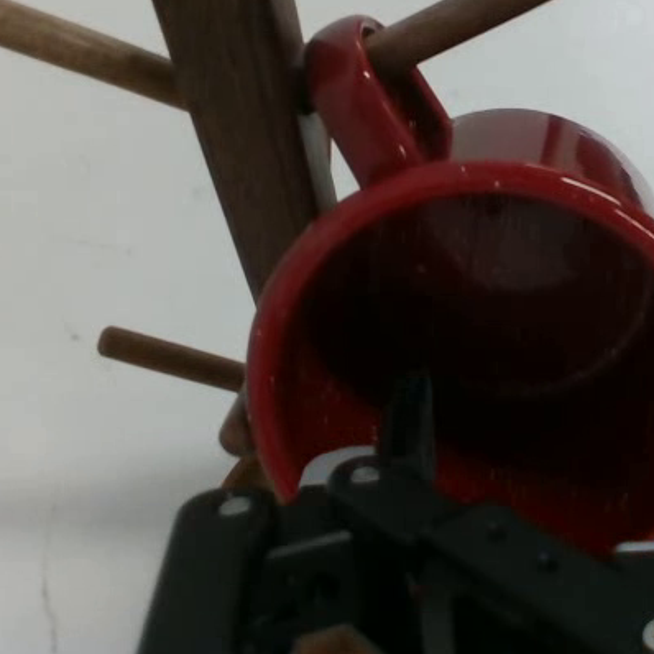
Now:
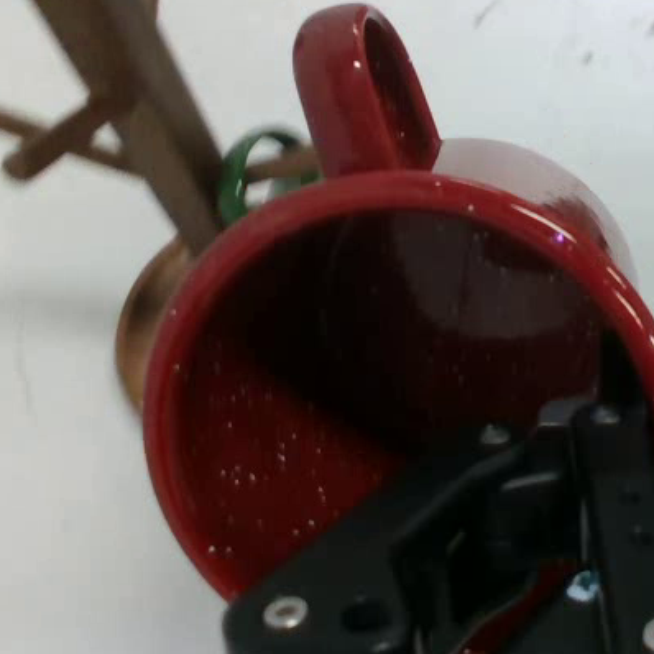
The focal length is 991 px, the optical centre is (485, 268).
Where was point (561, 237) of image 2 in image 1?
moved
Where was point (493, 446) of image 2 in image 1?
moved
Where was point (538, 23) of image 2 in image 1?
hidden
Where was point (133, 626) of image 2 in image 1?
out of view
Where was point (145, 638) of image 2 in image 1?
out of view
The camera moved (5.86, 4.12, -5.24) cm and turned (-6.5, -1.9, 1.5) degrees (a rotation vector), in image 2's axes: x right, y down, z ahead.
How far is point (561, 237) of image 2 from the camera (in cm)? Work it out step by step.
Match in image 1: it moved, so can't triangulate
Estimated depth ≈ 15.8 cm
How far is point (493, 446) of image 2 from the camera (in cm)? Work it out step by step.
Match in image 1: it moved, so can't triangulate
Estimated depth ≈ 14.5 cm
